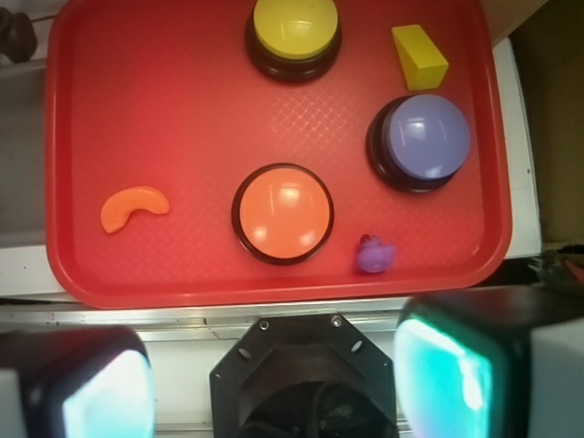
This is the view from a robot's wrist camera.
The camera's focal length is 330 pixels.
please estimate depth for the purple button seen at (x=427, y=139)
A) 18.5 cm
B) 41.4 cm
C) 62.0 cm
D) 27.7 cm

D

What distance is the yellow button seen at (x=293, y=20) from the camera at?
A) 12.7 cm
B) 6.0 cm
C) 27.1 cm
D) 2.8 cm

C

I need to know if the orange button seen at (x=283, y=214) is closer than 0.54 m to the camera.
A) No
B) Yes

B

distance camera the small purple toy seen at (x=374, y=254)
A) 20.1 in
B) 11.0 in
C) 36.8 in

B

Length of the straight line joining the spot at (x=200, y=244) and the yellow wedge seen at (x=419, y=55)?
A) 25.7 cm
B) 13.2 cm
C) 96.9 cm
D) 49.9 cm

A

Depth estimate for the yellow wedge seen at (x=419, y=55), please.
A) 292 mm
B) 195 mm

A

